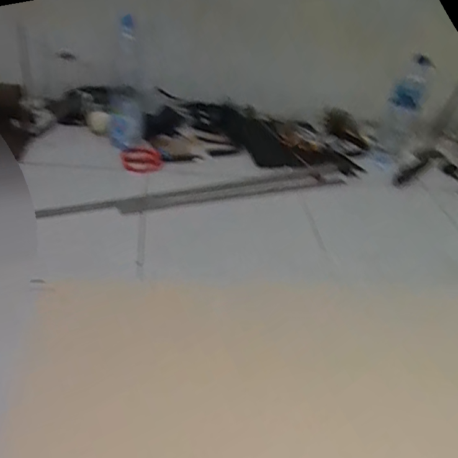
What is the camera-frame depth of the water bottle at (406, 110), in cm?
129.5
